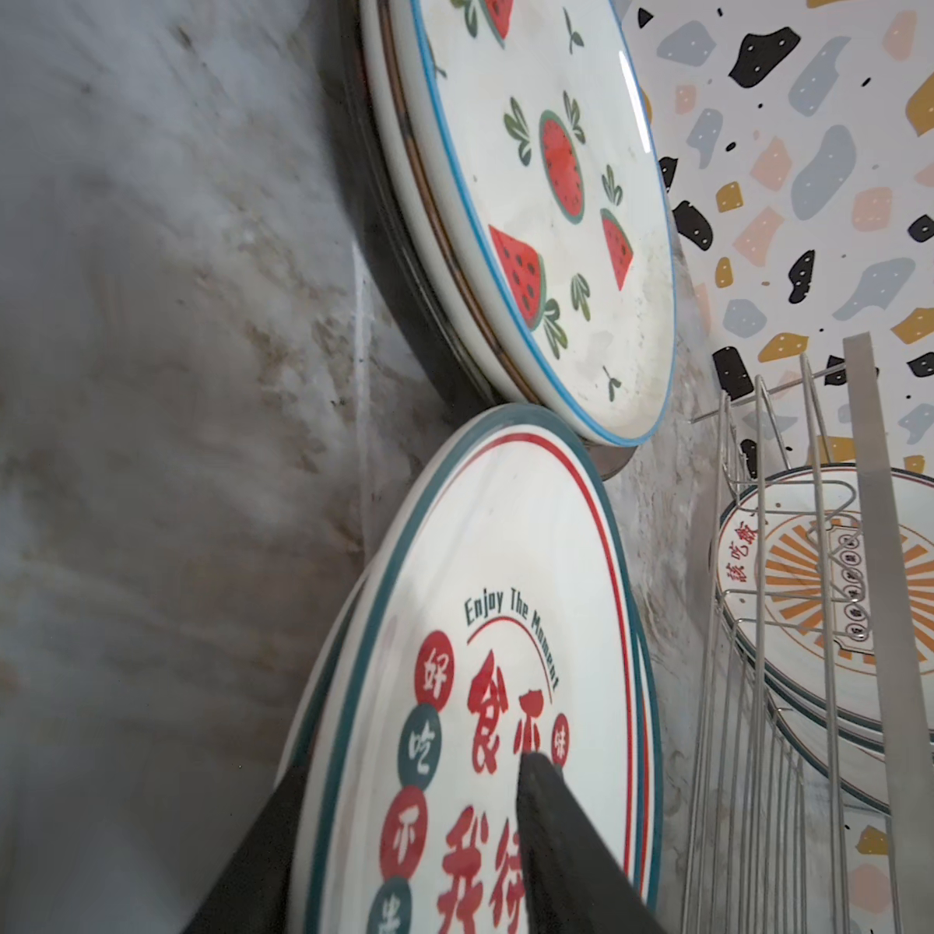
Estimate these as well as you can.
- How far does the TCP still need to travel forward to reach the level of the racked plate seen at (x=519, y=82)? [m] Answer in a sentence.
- Moving straight along its axis, the tool tip reaches the level of the racked plate seen at (x=519, y=82) after 0.170 m.
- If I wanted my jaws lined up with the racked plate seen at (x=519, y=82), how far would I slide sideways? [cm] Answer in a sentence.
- Lining my fingers up with the racked plate seen at (x=519, y=82) takes a sideways move of 3.9 cm to the right.
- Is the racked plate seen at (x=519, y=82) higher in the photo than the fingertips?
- Yes.
